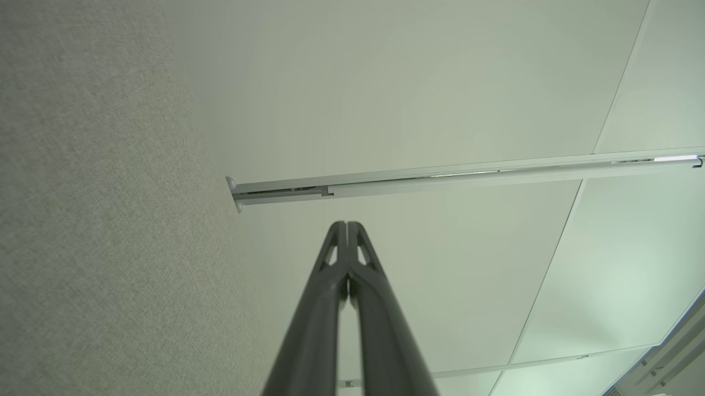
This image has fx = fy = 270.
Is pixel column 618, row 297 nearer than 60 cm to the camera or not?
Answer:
No
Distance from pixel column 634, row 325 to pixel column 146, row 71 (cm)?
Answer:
Approximately 198.7 cm
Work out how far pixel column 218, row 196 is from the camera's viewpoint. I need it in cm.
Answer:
Approximately 35.7 cm
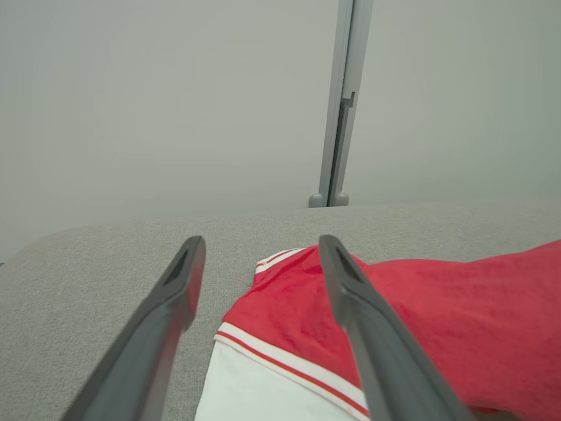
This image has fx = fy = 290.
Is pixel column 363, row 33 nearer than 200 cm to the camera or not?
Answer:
Yes
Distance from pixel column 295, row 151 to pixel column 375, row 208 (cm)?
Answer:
Approximately 33.1 cm
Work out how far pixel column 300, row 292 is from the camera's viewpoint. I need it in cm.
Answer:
Approximately 27.3 cm
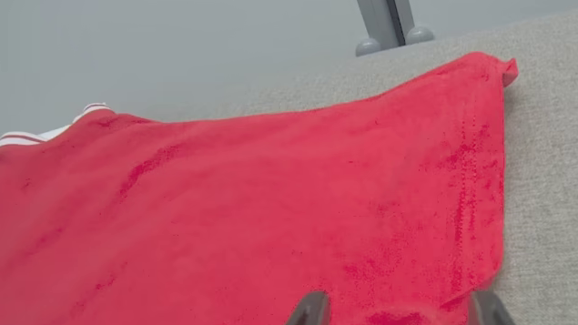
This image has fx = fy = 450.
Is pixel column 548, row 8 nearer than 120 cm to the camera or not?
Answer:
Yes
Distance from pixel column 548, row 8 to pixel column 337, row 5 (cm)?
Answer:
Approximately 28.1 cm
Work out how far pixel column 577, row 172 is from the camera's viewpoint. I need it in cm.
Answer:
Approximately 17.0 cm
